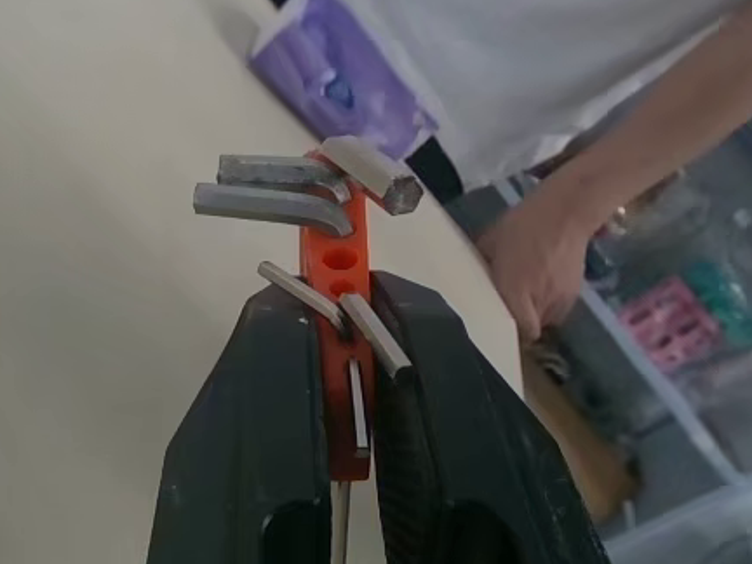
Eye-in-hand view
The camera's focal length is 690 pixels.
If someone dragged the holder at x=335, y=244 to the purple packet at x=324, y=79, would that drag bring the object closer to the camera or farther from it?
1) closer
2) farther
2)
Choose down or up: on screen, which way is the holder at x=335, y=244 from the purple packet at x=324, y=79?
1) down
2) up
1)
